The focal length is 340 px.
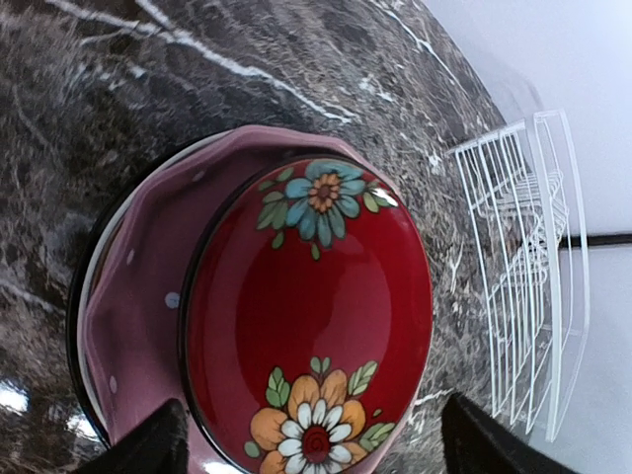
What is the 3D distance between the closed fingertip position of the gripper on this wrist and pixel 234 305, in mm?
57

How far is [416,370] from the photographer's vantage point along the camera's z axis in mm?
194

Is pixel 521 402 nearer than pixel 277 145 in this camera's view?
No

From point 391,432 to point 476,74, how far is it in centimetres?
51.8

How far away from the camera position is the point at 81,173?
143 mm

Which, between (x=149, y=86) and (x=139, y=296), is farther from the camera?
(x=149, y=86)

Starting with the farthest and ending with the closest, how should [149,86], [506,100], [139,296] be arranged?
[506,100], [149,86], [139,296]

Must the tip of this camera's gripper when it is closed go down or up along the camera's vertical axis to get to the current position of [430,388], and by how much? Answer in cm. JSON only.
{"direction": "down", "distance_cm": 10.1}

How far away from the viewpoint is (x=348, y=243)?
0.554 ft

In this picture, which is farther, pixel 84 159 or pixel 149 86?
pixel 149 86

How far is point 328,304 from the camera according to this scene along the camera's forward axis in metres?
0.16

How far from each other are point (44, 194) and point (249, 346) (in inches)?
4.88

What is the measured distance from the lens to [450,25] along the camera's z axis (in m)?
0.42

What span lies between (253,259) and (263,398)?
0.06 meters

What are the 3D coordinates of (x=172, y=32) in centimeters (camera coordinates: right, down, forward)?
(-8.4, -12.9, 17.3)

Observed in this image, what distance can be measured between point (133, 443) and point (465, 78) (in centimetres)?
53.1

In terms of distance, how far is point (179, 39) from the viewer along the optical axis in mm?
176

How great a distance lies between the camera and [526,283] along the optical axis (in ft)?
1.71

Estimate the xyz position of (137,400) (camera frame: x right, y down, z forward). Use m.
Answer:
(-0.062, 0.059, 0.103)

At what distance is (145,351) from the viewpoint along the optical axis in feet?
0.35

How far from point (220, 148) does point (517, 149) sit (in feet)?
2.02

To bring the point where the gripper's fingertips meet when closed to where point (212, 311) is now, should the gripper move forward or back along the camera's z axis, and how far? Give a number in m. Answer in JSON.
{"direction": "forward", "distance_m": 0.032}

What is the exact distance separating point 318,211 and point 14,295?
0.16m

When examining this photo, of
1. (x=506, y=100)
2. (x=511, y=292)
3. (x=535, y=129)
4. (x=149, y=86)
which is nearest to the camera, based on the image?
(x=149, y=86)

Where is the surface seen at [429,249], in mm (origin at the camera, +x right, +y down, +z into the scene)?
(119, 11, 317)

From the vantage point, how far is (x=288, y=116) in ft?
0.73

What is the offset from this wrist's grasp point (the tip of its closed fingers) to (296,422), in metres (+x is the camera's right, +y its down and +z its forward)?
(-0.007, 0.032, 0.050)
